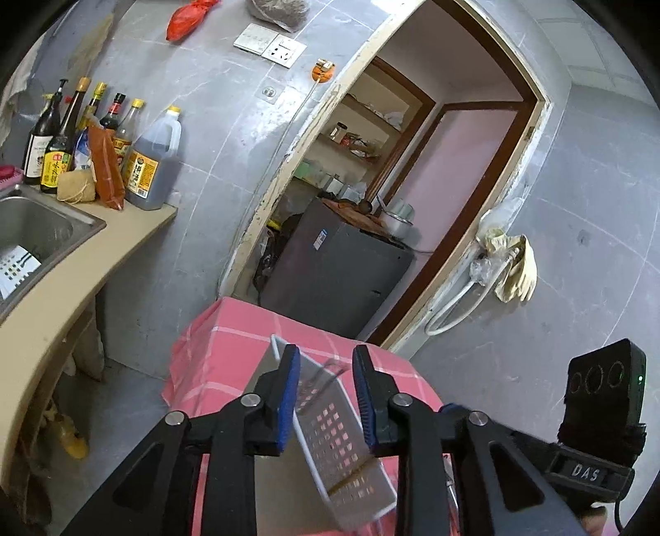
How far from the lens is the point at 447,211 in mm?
1228

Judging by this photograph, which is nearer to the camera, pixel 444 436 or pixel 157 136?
pixel 444 436

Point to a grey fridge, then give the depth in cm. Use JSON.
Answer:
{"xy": [338, 268], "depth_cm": 121.0}

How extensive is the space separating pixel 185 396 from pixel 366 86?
2.24 m

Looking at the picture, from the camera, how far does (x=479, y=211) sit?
0.83m

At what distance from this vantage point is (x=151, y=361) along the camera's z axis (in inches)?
31.72

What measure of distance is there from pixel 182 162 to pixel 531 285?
113.0 centimetres

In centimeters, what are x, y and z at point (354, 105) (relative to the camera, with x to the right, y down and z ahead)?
(22.0, -142.2, 160.6)

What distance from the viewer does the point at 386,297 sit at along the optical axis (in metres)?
1.39

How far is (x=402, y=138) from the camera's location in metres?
1.71

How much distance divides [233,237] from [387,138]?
1.80m

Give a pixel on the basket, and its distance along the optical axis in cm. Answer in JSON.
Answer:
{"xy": [342, 450], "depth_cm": 16.4}

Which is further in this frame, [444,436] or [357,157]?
[357,157]

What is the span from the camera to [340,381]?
0.19 metres

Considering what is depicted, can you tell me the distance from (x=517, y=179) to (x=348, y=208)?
870 mm

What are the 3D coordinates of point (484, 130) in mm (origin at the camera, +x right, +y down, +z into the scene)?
(951, -939, 1080)

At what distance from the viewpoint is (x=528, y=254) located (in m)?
0.66

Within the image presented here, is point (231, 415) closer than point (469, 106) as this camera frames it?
Yes

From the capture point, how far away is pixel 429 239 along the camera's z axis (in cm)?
129.9
